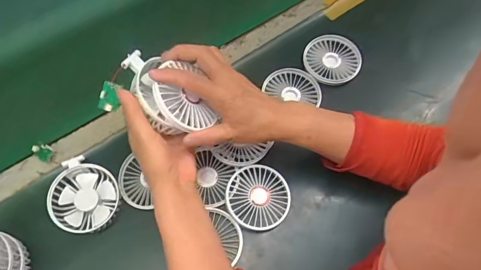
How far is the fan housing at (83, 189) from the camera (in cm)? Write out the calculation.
Opposite edges: (82, 155), (82, 234)
Real size ≈ 10.6 cm
Size in pixels = 234 − 155 = 79 px
Focal length ≈ 360 px
Depth = focal length × real size / size in pixels = 360 × 10.6 / 79 = 48.3 cm
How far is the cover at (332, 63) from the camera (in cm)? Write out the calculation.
Opposite edges: (302, 59), (362, 59)
Real size ≈ 9.9 cm
Size in pixels = 362 − 302 = 60 px
Depth = focal length × real size / size in pixels = 360 × 9.9 / 60 = 59.4 cm
